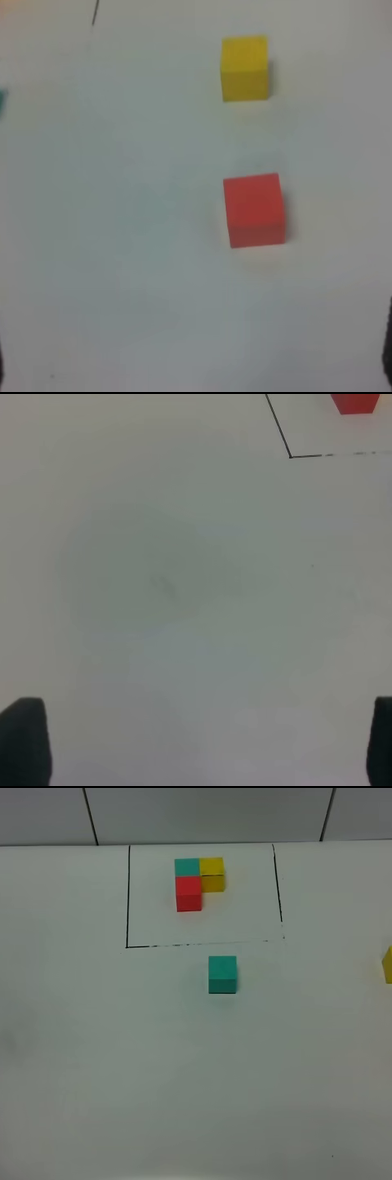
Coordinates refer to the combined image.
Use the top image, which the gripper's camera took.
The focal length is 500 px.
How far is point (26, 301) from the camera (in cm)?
38.1
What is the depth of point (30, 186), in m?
0.438
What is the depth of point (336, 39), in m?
0.487
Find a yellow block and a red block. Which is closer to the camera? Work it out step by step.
Yellow block: at (245, 68), depth ~ 42.2 cm
Red block: at (253, 209), depth ~ 35.2 cm
Compare the depths: 35.2 < 42.2
Answer: red block
